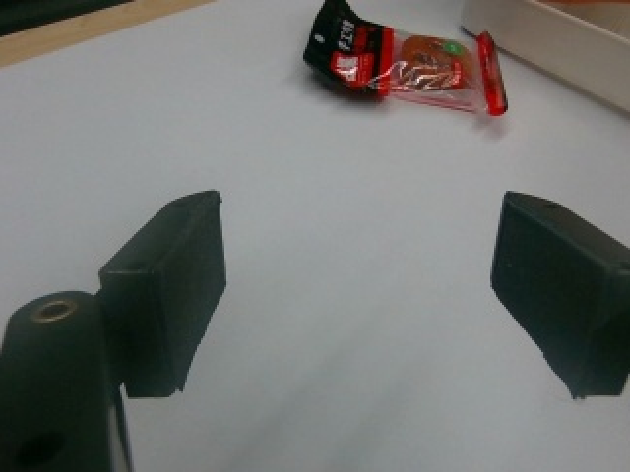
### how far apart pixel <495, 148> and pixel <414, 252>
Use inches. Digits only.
4.7

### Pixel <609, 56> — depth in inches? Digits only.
12.3

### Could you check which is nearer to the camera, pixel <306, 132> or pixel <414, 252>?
pixel <414, 252>

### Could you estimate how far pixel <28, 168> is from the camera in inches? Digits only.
9.9

